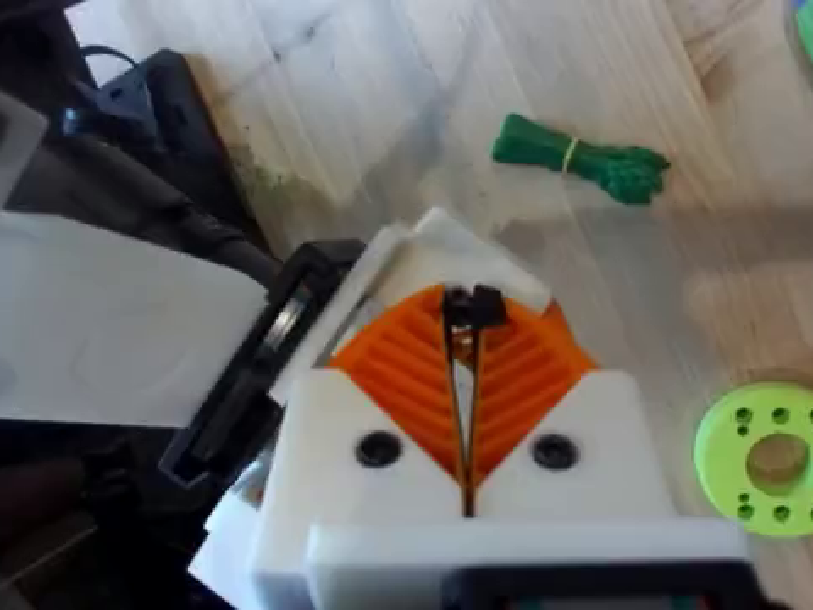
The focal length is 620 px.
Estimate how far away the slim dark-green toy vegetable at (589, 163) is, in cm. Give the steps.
Actual span: about 10.0 cm
Edges: (495, 139), (662, 182)
Span in the image = sqrt((662 - 495)^2 + (182 - 139)^2) = 172 px
Distance from the camera = focal length * actual span / span in the image = 620 * 10.0 / 172 = 36.0 cm
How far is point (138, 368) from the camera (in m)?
0.18
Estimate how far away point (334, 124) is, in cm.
41.5
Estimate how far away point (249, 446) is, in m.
0.23
